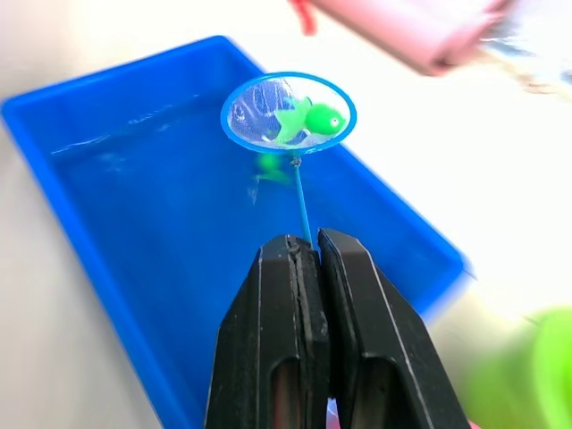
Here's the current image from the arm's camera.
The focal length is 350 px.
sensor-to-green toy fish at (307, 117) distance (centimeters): 20
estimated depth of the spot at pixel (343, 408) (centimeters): 6
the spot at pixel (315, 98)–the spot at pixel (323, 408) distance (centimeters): 18
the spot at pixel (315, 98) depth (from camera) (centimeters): 21
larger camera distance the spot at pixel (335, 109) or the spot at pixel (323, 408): spot at pixel (335, 109)
